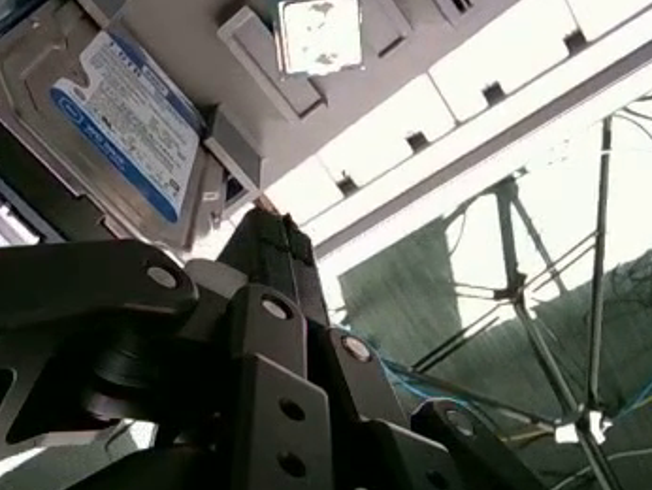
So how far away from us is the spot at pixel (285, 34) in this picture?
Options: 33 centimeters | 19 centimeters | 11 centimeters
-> 33 centimeters
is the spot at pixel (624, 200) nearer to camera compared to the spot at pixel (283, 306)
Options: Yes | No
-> No
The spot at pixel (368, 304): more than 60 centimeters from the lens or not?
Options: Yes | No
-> Yes
